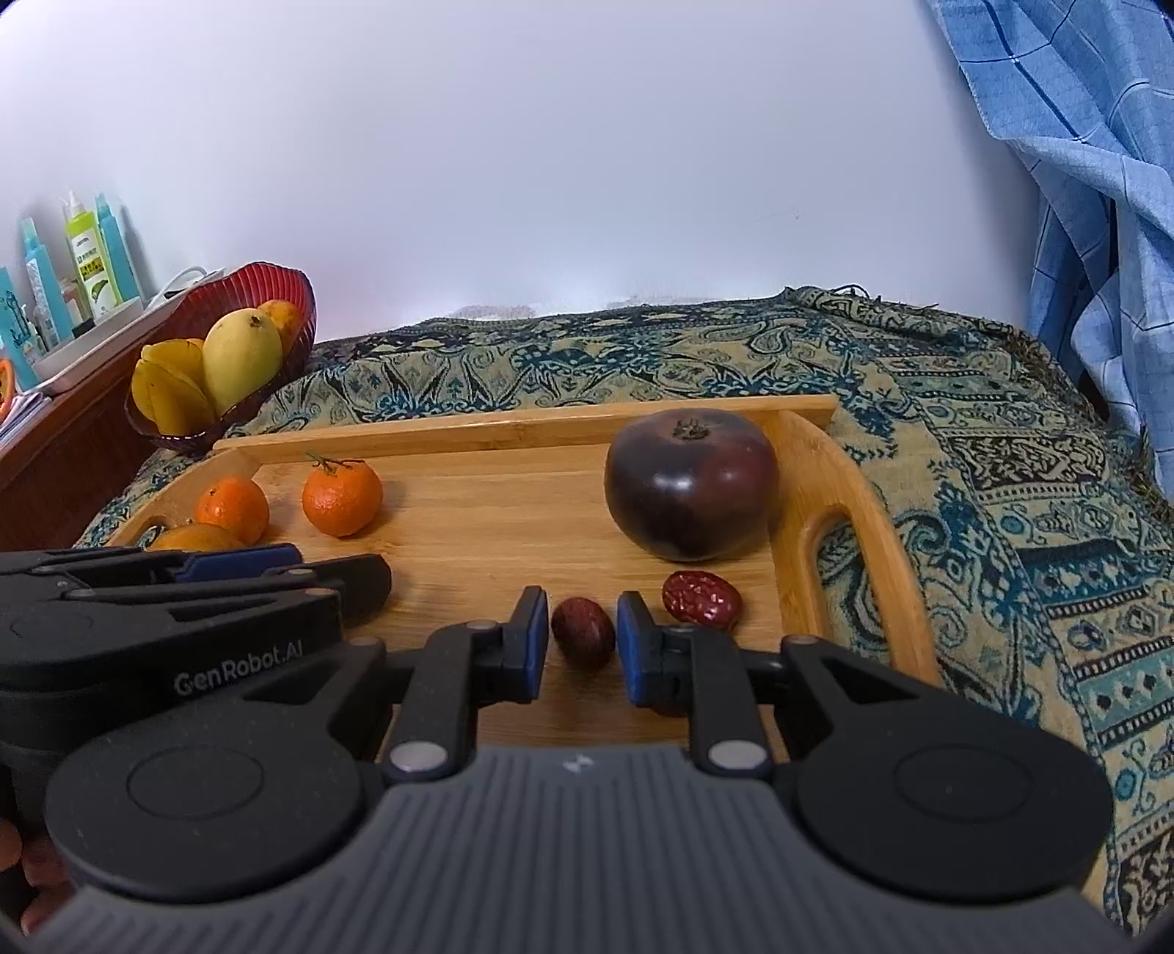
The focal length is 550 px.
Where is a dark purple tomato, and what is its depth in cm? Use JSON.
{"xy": [690, 481], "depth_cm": 18.3}
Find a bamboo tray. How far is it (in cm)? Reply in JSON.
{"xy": [495, 505], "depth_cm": 25.1}
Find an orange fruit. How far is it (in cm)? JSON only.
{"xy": [234, 505], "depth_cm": 23.6}
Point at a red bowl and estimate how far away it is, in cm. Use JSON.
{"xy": [250, 286], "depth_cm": 49.3}
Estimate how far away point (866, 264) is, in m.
0.50
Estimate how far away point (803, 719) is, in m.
0.07
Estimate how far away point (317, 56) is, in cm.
43.2
